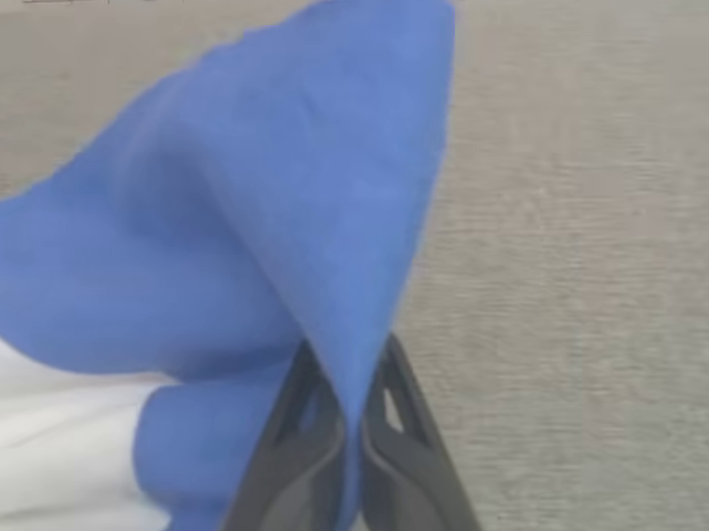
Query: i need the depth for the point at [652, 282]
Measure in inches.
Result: That's 8.8 in.
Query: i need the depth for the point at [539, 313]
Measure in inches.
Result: That's 8.5 in.
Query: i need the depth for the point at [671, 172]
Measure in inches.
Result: That's 10.1 in.
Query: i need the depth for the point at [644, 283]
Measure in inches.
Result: That's 8.8 in.
